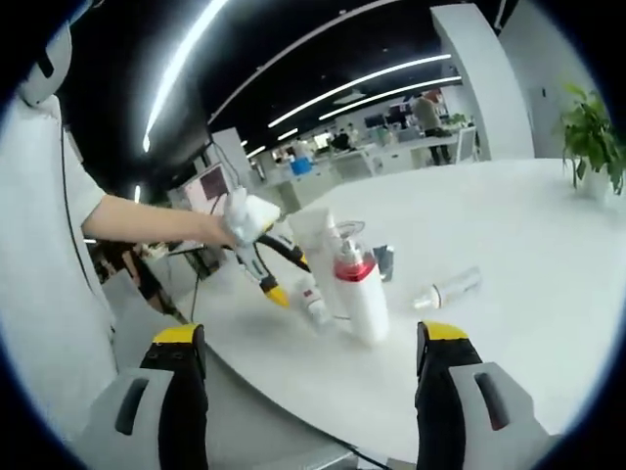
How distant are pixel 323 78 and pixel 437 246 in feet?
15.74

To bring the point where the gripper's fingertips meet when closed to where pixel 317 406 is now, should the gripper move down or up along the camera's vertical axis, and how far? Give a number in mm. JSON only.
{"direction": "down", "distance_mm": 148}

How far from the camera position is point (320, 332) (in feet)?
0.99

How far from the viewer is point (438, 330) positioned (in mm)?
78

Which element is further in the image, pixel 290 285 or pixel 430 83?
pixel 430 83

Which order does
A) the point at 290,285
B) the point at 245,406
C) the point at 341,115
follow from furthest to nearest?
the point at 341,115 → the point at 290,285 → the point at 245,406

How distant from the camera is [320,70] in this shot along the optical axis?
3.23 meters

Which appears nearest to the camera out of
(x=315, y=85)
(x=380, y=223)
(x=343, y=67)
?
(x=380, y=223)

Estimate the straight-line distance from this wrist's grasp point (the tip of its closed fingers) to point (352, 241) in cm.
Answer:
9.0

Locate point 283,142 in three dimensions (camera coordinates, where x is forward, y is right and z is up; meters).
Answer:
(5.729, -0.808, 2.782)

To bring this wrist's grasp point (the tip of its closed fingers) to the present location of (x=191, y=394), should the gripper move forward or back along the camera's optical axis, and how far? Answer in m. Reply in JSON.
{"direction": "back", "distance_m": 0.080}

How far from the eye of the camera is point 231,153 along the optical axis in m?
4.59

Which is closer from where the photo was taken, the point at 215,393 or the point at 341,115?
the point at 215,393

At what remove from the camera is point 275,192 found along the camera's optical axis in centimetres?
406.9

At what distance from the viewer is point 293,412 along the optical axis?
0.598 feet

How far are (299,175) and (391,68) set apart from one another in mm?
3676

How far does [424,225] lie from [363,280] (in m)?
0.37

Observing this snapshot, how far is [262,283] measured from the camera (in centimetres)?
32.5

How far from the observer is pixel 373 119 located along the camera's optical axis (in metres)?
5.22

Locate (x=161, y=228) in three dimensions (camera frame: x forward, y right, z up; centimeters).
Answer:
(28.8, -25.3, 1.2)

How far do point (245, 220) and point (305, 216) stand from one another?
105mm

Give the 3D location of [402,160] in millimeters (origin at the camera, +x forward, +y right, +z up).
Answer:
(2157, 1089, 889)

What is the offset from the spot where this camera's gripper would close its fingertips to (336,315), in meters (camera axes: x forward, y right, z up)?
(0.143, 0.026, -0.056)

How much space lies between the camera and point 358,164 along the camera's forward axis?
6.880 ft

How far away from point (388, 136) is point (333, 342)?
6.16m

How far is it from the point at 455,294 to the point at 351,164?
2.13 m

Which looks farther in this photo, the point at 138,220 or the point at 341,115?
the point at 341,115
